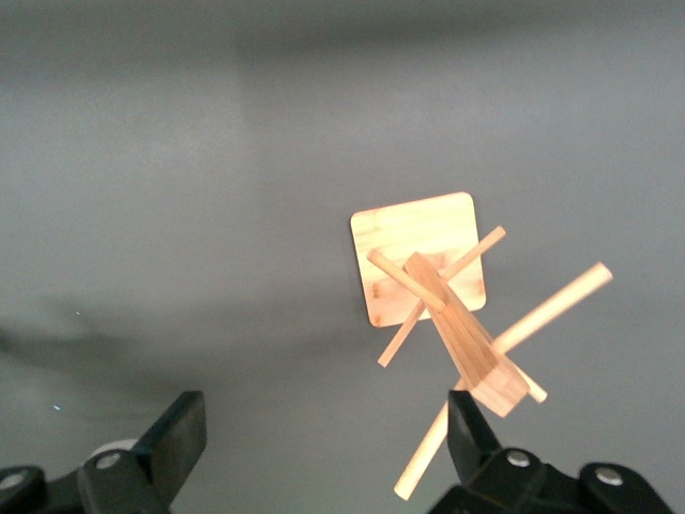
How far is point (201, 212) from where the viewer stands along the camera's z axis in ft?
1.822

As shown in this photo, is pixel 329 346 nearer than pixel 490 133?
No

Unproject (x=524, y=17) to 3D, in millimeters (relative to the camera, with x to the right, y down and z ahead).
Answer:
(220, -295, 503)

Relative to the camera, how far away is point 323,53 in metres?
0.514

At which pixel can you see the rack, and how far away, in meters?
(460, 333), 0.288 meters

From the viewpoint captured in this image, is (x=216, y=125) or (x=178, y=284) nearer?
(x=216, y=125)

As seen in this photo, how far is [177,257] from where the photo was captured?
568 mm

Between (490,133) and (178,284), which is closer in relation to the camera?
(490,133)

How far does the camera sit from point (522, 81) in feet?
1.696

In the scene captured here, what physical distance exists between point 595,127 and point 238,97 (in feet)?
1.506

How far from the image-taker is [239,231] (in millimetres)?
560

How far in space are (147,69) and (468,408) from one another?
56.5 cm

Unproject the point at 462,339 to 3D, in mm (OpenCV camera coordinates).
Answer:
(79, 55, 279)

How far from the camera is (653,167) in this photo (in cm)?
53.5

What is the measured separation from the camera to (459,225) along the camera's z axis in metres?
0.542

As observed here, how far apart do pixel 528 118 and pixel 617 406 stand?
0.435m

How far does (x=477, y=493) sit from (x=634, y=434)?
69.0 cm

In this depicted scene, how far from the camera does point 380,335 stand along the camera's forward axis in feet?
1.919
